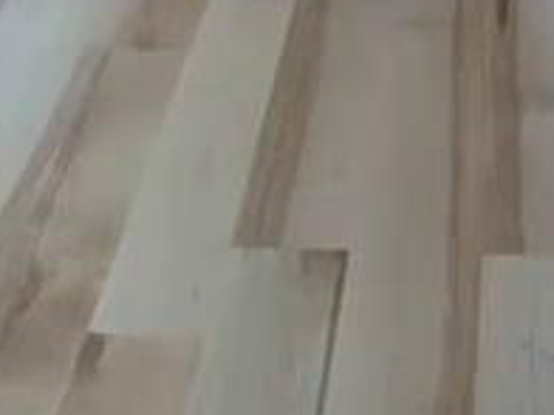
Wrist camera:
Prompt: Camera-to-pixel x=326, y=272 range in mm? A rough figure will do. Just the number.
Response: 329

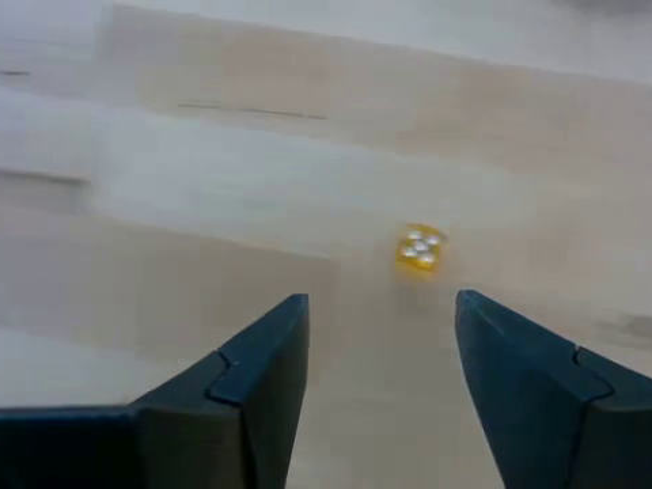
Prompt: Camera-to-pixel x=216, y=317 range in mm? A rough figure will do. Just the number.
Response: 156

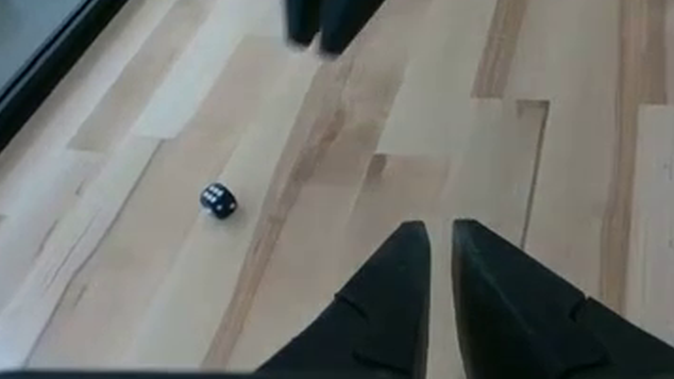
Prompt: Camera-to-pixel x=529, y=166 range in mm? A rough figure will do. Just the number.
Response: 294

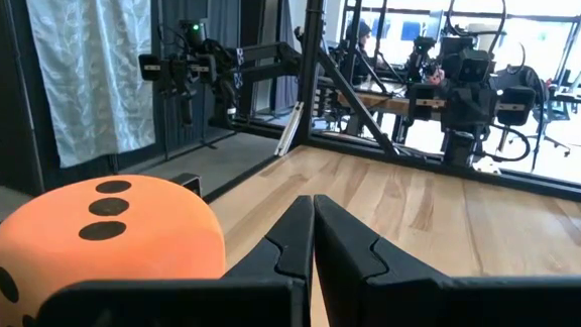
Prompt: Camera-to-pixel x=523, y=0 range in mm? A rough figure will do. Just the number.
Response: 4055

